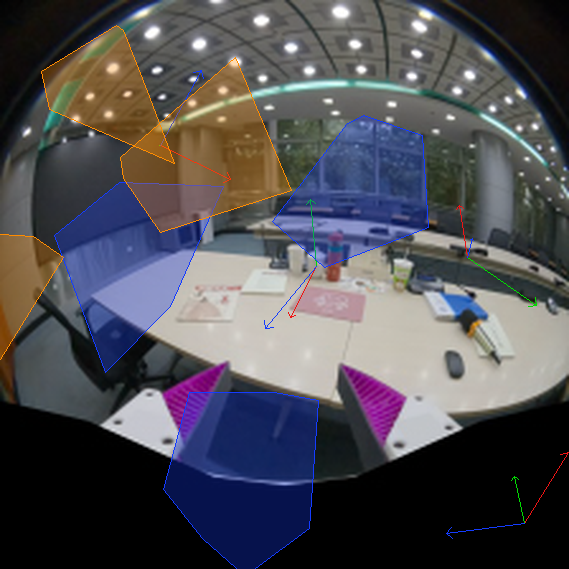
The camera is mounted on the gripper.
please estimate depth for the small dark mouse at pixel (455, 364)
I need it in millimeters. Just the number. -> 445
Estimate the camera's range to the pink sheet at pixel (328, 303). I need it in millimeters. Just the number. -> 835
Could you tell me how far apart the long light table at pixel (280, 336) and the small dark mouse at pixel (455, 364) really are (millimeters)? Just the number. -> 540
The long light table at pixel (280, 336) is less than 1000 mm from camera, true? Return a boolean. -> True
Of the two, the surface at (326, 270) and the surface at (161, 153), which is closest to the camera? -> surface at (326, 270)
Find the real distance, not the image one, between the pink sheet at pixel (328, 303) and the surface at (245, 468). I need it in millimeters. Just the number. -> 921
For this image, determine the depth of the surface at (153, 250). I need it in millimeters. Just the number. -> 4208
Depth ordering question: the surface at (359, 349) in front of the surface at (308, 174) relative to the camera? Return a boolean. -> True
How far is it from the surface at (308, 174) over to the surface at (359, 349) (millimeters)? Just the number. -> 5381
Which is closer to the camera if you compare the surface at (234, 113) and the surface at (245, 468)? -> surface at (245, 468)
